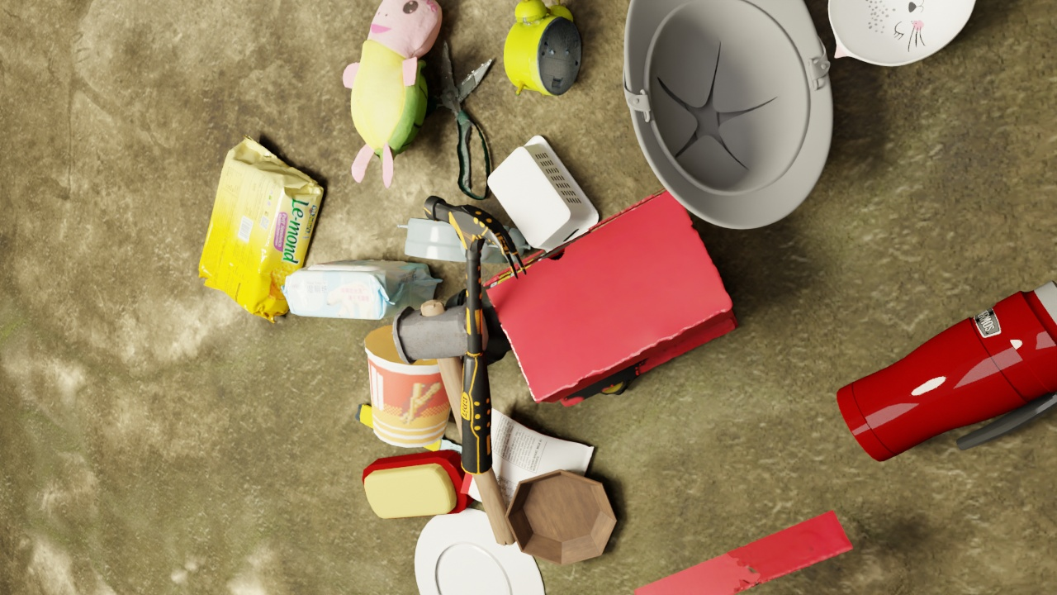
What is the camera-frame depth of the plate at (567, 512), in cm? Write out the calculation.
Edges: (507, 517), (616, 517)
Real span across the line of sight ≈ 12.9 cm
Span in pixels = 616 − 507 = 109 px
Focal length ≈ 760 px
Depth = focal length × real span / span in pixels = 760 × 12.9 / 109 = 89.9 cm
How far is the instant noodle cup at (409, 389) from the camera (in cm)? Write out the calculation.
Edges: (391, 326), (391, 445)
Real span across the line of sight ≈ 15.2 cm
Span in pixels = 445 − 326 = 119 px
Depth = focal length × real span / span in pixels = 760 × 15.2 / 119 = 97.1 cm
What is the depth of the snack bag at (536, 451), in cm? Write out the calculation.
Edges: (492, 456), (591, 456)
Real span across the line of sight ≈ 12.2 cm
Span in pixels = 591 − 492 = 99 px
Depth = focal length × real span / span in pixels = 760 × 12.2 / 99 = 93.7 cm
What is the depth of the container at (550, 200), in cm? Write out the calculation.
Edges: (511, 153), (573, 239)
Real span across the line of sight ≈ 12.2 cm
Span in pixels = √((573 − 511)² + (239 − 153)²) = 106 px
Depth = focal length × real span / span in pixels = 760 × 12.2 / 106 = 87.5 cm
